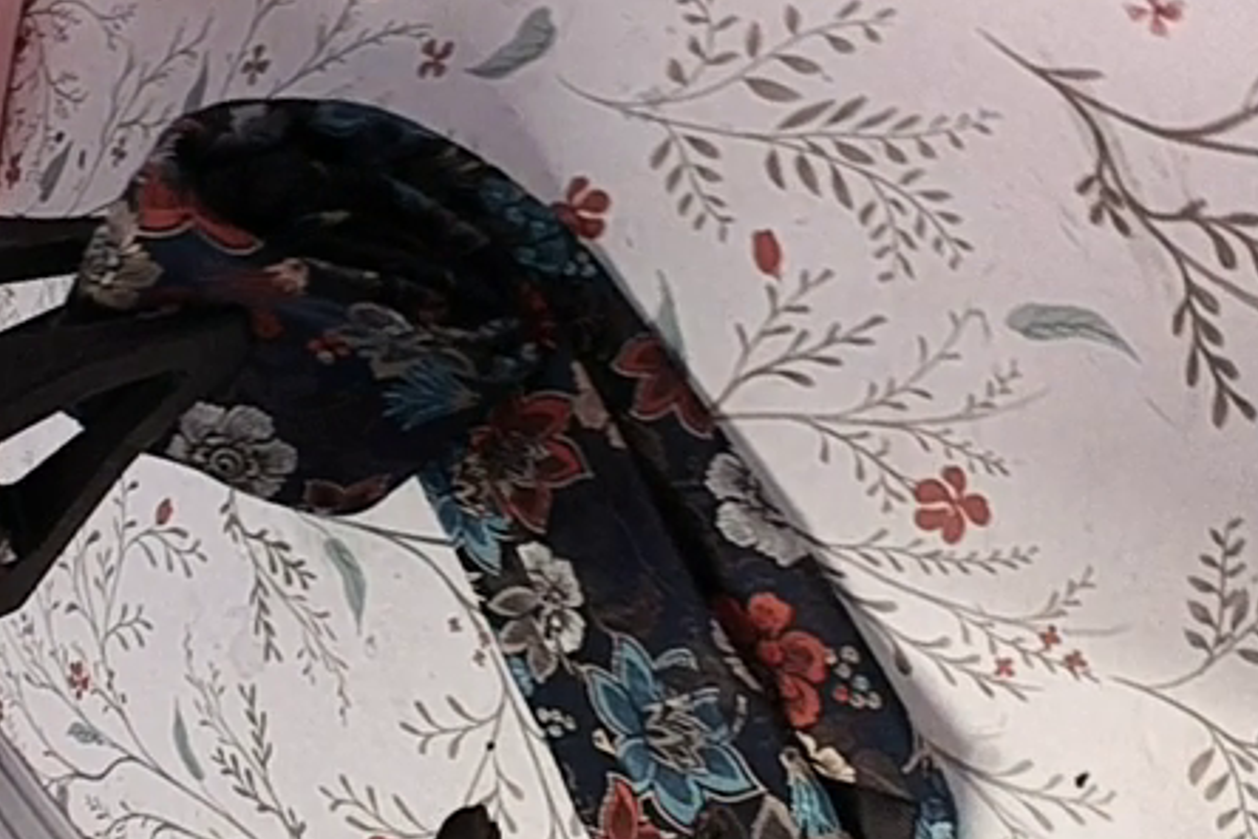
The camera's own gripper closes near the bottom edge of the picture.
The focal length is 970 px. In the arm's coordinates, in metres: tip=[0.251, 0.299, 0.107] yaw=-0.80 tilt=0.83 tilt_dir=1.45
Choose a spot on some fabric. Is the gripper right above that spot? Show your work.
Fabric: at (446, 341)
Spot straight below the gripper: (857, 689)
Error right in the picture ≈ -0.067 m
Error up in the picture ≈ 0.068 m
Picture right, in the arm's axes = (cos(yaw), sin(yaw)) = (cos(-0.80), sin(-0.80)) = (0.697, -0.717)
Picture up, in the arm's axes = (-sin(yaw), cos(yaw)) = (0.717, 0.697)
Move = error right · picture right + error up · picture up = -0.067 · (0.697, -0.717) + 0.068 · (0.717, 0.697) = (0.002, 0.095) m
New position = tip + move = (0.251, 0.299) + (0.002, 0.095) = (0.253, 0.394) m
Distance to move = √(0.002² + 0.095²) = 0.095 m
Lined up (within 0.02 m)? 0.095 ≥ 0.02, so no
